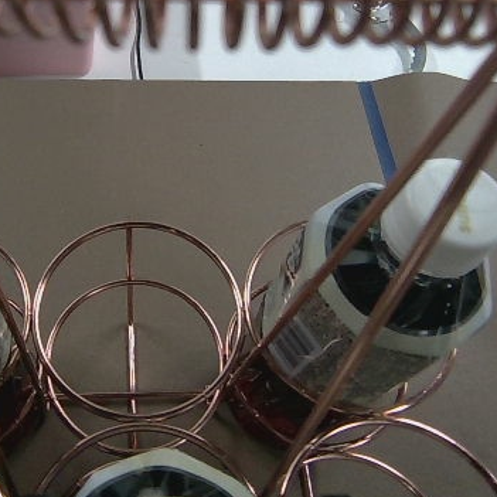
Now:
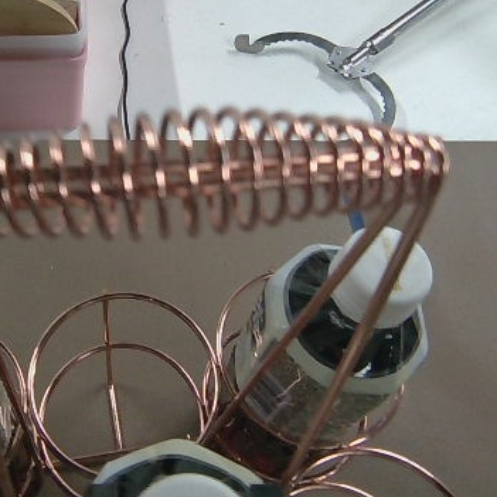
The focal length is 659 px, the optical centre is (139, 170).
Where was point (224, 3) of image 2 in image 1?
out of view
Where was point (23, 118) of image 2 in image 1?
[30, 62]
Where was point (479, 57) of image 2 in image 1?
out of view
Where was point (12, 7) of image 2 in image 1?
out of view
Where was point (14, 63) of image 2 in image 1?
hidden
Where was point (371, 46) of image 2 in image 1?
out of view
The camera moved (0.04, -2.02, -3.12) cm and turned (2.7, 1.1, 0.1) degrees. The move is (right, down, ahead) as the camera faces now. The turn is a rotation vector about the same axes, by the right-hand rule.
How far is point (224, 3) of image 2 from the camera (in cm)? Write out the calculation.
In image 1: out of view, so can't triangulate
Depth: about 82.4 cm
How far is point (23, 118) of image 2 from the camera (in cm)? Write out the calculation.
In image 1: (30, 62)
Lens distortion: small
Corrected for the turn = (30, 62) rotated by (-2.7, -1.1, -0.1) degrees = (18, 94)
Parallax in y = 94 - 118 = -24 px
Pixels from centre = 94 - 170 = -76 px
Depth = (focal length * move down - pixels from centre * move ahead) / parallax = (659 * (-2.02) - (-76) * (-3.12)) / (-24) = (-1331.18 - 237.12) / (-24) = -1568.3 / (-24) = 65.3 cm
